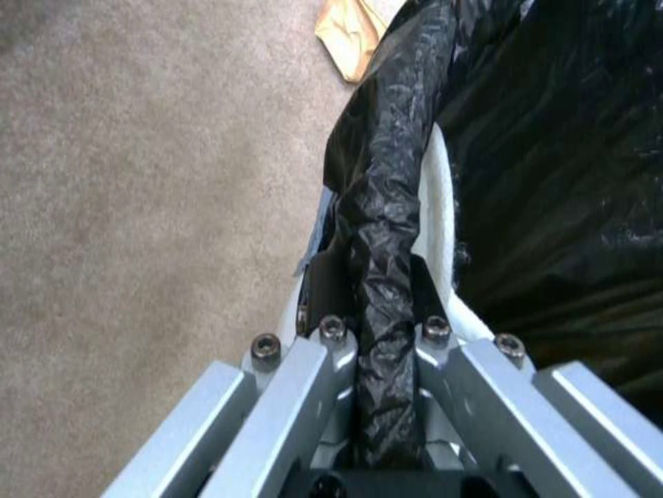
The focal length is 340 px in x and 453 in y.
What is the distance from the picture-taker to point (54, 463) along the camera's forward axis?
1.037 feet

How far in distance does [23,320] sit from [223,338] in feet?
0.64

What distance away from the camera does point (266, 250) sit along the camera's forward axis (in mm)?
475

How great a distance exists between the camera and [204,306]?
416mm

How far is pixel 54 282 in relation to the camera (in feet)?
1.18

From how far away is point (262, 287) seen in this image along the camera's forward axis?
1.494 ft

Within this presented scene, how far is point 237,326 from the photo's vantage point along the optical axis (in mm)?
426

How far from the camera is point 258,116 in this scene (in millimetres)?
543

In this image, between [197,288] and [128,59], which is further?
[128,59]

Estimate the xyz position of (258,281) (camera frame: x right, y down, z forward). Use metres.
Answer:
(-0.096, 0.033, 0.455)

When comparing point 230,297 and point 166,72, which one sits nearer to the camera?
point 230,297

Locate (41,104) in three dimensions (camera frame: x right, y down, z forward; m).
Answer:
(-0.352, -0.132, 0.412)

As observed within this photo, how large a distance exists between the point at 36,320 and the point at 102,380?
7.9cm

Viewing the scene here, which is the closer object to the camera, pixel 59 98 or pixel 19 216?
pixel 19 216

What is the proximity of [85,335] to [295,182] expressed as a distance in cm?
30.4

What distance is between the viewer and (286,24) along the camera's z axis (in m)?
0.64

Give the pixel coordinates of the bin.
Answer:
[552,173]

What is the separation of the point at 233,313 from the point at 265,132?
229 millimetres
